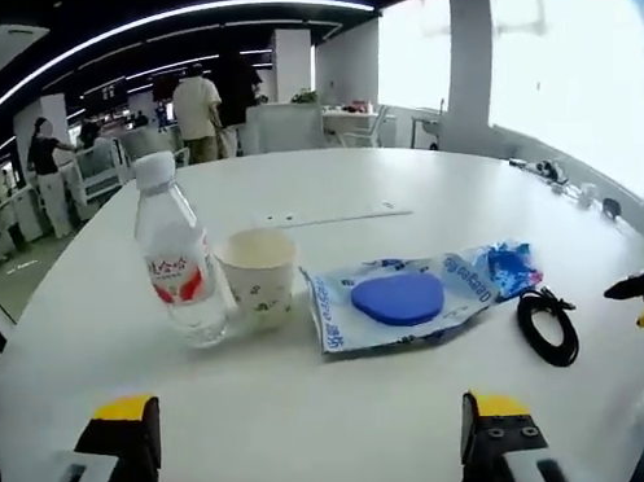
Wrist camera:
### In the real world, how long is the paper cup near (257,258)? (in centimetres)
10 centimetres.

### What's the distance from my viewpoint to the paper cup near (257,258)? (in centimetres)
25 centimetres.

